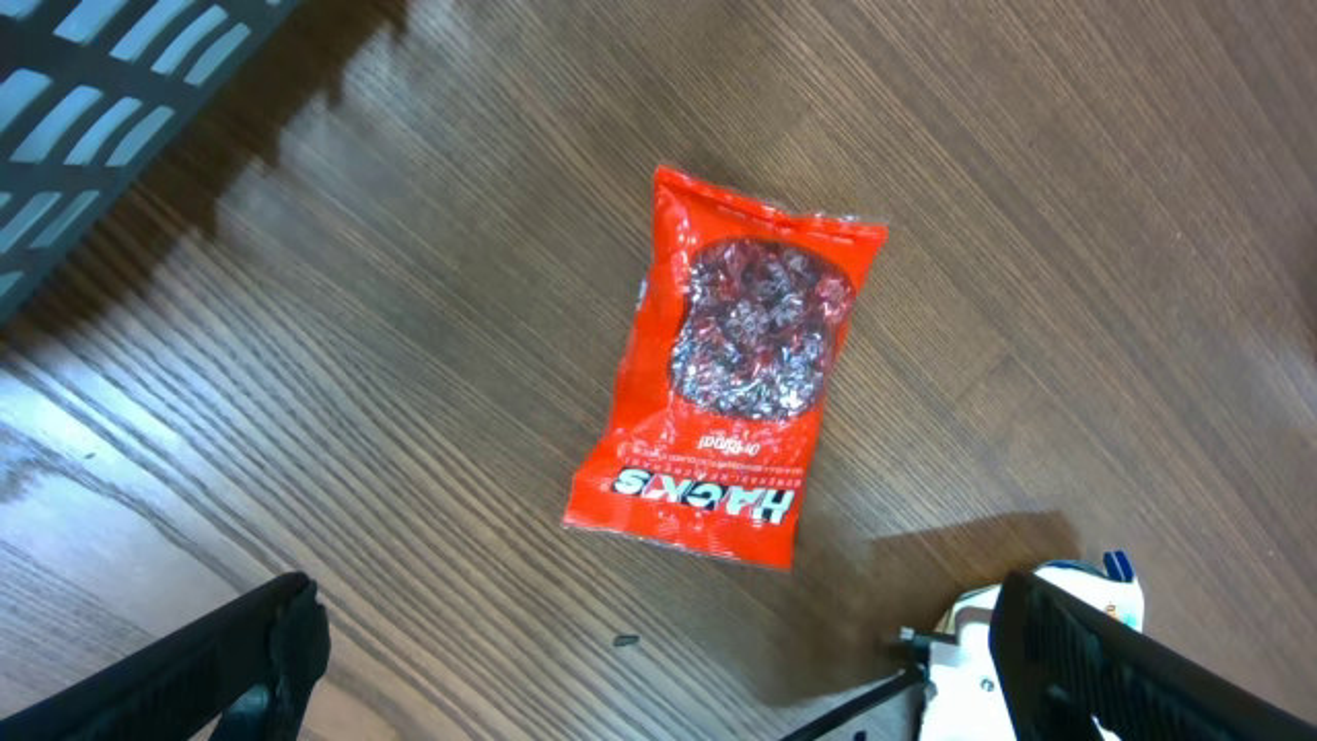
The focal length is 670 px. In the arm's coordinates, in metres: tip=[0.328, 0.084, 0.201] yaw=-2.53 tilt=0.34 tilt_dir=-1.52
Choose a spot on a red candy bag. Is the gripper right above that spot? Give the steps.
Red candy bag: pixel (688, 482)
Spot straight below the gripper: (570, 368)
Gap right in the image ≈ 0.050 m
Gap up in the image ≈ -0.049 m
Image right, in the arm's axes = (cos(yaw), sin(yaw)) = (cos(-2.53), sin(-2.53)) = (-0.819, -0.574)
Image up, in the arm's axes = (-sin(yaw), cos(yaw)) = (0.574, -0.819)
Move = gap right · image right + gap up · image up = 0.050 · (-0.819, -0.574) + (-0.049) · (0.574, -0.819) = (-0.069, 0.011) m
New position = tip + move = (0.328, 0.084) + (-0.069, 0.011) = (0.259, 0.095) m
Distance to move = √((-0.069)² + 0.011²) = 0.070 m
Lined up (within 0.02 m)? 0.070 ≥ 0.02, so no
